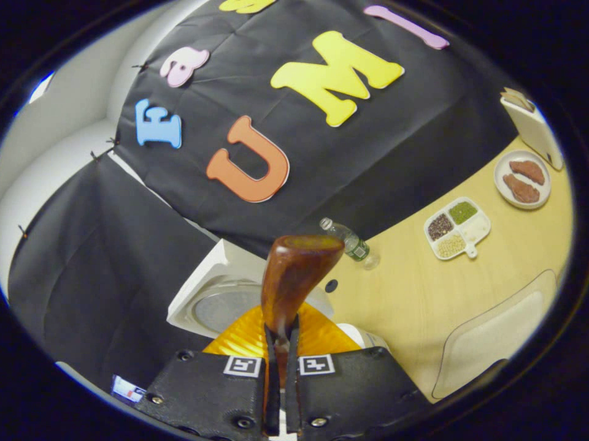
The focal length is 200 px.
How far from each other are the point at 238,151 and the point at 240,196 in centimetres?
20.0

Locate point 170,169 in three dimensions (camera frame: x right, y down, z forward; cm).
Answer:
(-51.6, -24.7, 68.5)

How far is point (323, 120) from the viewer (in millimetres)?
540

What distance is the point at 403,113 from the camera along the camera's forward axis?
1.431 ft

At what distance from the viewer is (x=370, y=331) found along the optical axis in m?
0.386

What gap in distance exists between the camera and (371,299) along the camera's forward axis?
46.5 cm

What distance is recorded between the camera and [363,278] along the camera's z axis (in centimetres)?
55.0

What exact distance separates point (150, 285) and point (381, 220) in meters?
1.044

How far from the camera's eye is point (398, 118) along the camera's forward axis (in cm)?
45.2

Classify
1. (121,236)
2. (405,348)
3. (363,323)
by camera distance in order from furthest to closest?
(121,236), (363,323), (405,348)

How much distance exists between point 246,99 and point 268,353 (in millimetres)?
742

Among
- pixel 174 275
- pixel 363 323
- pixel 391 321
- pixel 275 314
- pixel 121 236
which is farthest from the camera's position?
pixel 174 275

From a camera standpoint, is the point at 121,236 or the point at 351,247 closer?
the point at 351,247

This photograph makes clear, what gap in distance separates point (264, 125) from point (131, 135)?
67.0 centimetres

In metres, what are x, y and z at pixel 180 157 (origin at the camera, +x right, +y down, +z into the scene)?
(-0.456, -0.297, 0.663)

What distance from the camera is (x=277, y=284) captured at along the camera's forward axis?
8.5 cm

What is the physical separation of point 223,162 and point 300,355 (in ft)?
2.415

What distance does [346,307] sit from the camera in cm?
51.7

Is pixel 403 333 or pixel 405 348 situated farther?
pixel 403 333

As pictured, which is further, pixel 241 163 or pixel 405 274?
pixel 241 163

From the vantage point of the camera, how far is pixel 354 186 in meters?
0.631

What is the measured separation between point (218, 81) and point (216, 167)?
40.3 centimetres

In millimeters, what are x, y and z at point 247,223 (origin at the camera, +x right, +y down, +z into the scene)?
(-197, 16, 815)
